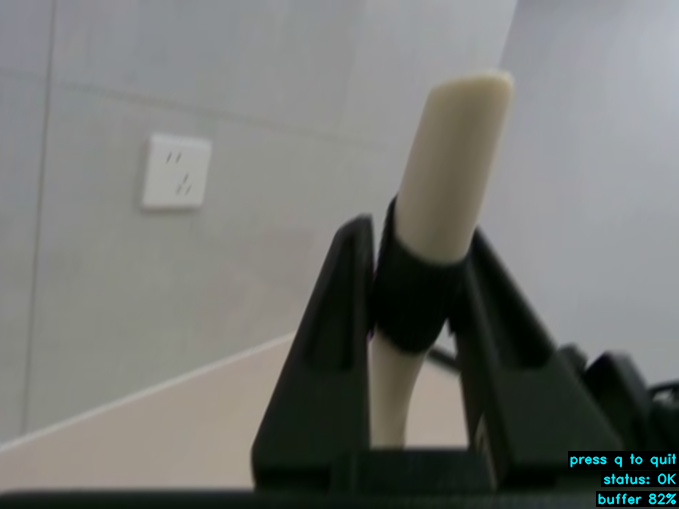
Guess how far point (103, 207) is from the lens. About 51.2 centimeters
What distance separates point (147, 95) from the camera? About 49.7 centimeters
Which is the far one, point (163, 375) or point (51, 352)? Point (163, 375)
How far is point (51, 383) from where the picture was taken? About 54.9 centimeters
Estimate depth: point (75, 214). About 49.3 centimeters
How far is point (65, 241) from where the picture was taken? About 49.8 centimeters
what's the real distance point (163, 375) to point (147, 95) About 39.5 centimeters
